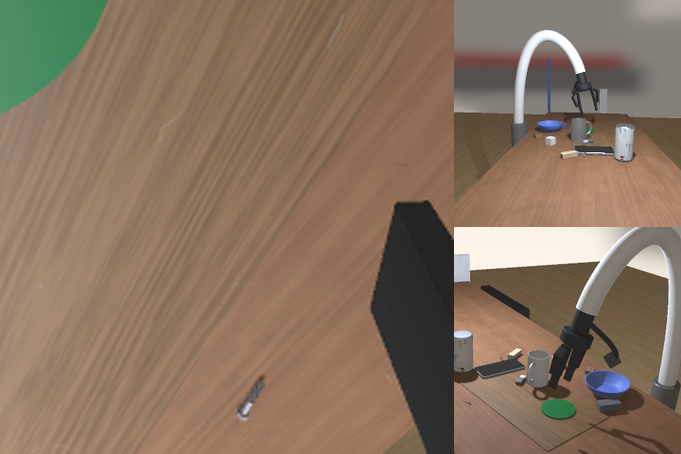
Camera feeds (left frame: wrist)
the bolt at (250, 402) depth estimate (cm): 40.7
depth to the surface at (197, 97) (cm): 26.6
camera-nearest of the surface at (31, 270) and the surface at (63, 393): surface at (31, 270)
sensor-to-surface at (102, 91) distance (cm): 25.2
